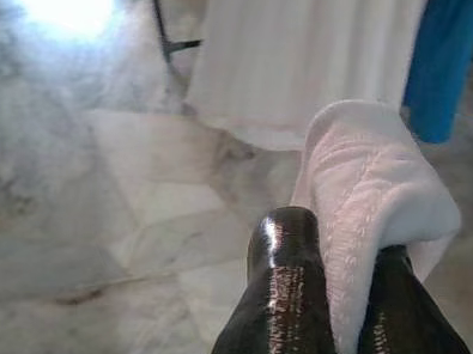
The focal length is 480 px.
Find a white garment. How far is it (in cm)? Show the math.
Pixel: (316, 2)
Edges: (208, 3), (412, 44)
Span in the image = sqrt((412 - 208)^2 + (44 - 3)^2) = 208 px
Real span ≈ 38.9 cm
Distance = focal length * real span / span in the image = 480 * 38.9 / 208 = 89.8 cm
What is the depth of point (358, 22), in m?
0.87
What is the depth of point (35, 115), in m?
1.11
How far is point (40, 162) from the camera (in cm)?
102.2
